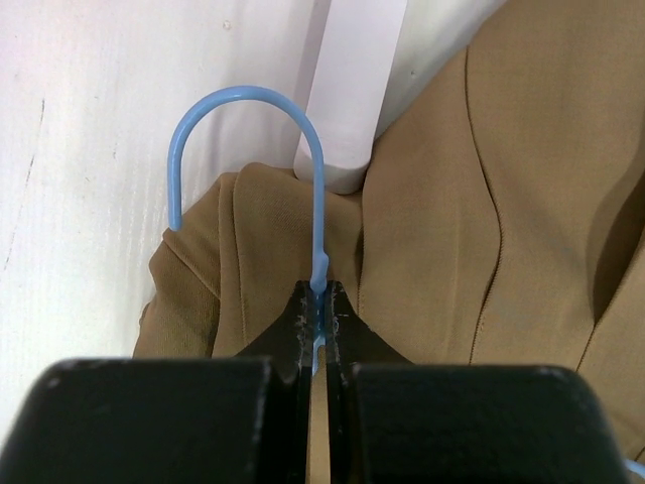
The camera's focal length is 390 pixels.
(1) how far is it the curved hook at (248, 93) to the point at (152, 215)
Report lengths in centimeters. Format: JSON
Solution: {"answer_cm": 7.1}
(2) Distance of the curved hook at (248, 93) from the lens? Report lengths in centimeters. Format: JSON
Solution: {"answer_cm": 13.9}
(3) how far is it the point at (605, 197) to the point at (232, 300)
Report lengths in centimeters. Format: JSON
Solution: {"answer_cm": 15.7}
(4) Find the distance between the point at (152, 215) and the camera. Report lengths in centimeters. Format: JSON
Solution: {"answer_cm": 17.1}
(5) what is distance of the point at (605, 197) to the camera
Report lengths in centimeters. Format: JSON
Solution: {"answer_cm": 16.1}
(6) What's the depth to the point at (232, 300)? Report lengths in centimeters. Format: JSON
Solution: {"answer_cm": 14.9}
